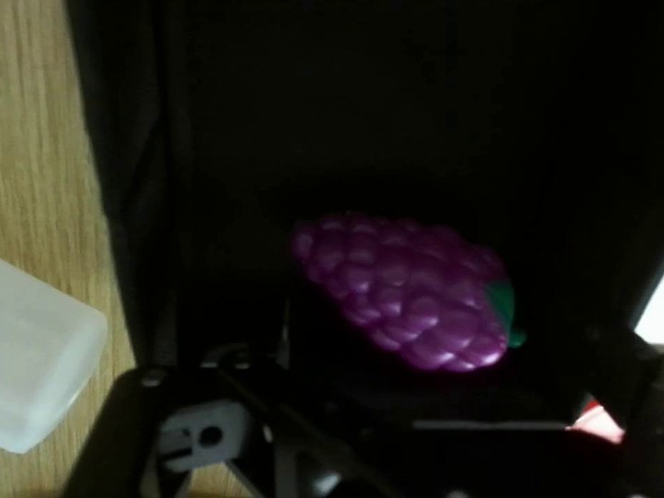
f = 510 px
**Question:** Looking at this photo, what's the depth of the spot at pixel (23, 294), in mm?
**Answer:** 164 millimetres, roughly.

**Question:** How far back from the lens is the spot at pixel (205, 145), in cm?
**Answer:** Around 16.3 centimetres.

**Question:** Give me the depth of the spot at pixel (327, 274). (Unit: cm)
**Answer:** Somewhere near 15.8 centimetres.

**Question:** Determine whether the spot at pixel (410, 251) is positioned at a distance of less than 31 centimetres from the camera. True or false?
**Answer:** True.

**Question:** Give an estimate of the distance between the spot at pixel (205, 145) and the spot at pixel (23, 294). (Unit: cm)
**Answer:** The distance is about 7.6 centimetres.

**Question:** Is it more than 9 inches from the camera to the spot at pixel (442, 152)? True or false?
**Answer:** False.

